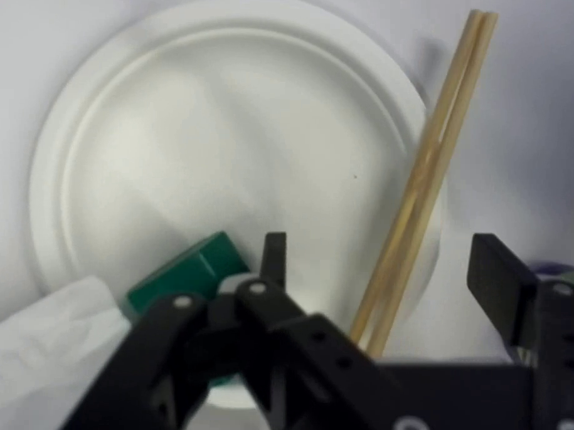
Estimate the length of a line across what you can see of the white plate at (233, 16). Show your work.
Actual span ~ 14.4 cm
Edges: (43, 126), (407, 176)
Apparent span = sqrt((407 - 43)**2 + (176 - 126)**2) = 367 px
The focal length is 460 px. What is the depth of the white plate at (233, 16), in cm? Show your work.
Distance = focal length * actual span / apparent span = 460 * 14.4 / 367 = 18.0 cm
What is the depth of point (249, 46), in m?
0.18
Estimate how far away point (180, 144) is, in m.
0.18
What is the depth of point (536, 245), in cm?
21.5
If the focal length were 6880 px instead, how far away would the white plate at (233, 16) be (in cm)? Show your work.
Distance = focal length * actual span / apparent span = 6880 * 14.4 / 367 = 270.0 cm
